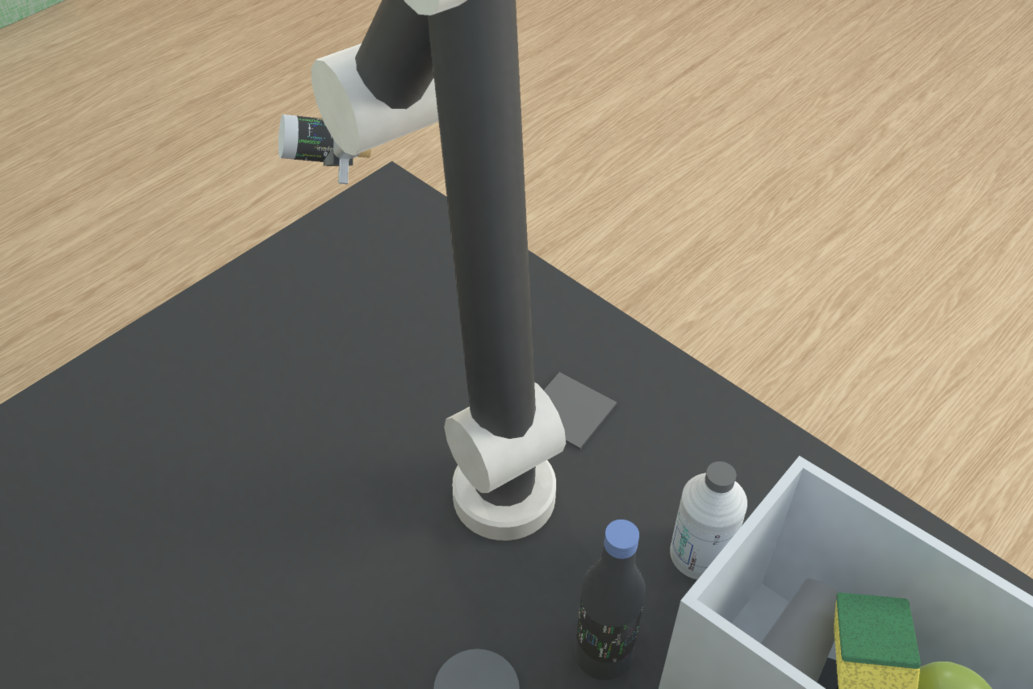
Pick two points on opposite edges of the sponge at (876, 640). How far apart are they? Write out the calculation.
Physical span ≈ 6.8 cm
Opposite edges: (834, 640), (916, 640)
Apparent span = 916 − 834 = 82 px
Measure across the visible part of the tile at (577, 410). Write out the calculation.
Physical span ≈ 8.4 cm
Opposite edges: (547, 386), (597, 427)
Apparent span = √((597 − 547)² + (427 − 386)²) = 65 px
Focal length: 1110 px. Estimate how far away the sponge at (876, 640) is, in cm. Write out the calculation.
Distance from the camera = focal length × physical span / apparent span = 1110 × 6.8 / 82 = 92.0 cm
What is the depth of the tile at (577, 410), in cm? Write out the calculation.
Distance from the camera = focal length × physical span / apparent span = 1110 × 8.4 / 65 = 143.4 cm
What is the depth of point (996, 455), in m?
2.119
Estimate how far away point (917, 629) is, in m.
1.078
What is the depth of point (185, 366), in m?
1.408
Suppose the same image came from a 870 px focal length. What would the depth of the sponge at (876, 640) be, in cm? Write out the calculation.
Distance from the camera = focal length × physical span / apparent span = 870 × 6.8 / 82 = 72.1 cm
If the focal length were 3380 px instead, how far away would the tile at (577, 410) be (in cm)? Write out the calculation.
Distance from the camera = focal length × physical span / apparent span = 3380 × 8.4 / 65 = 436.8 cm
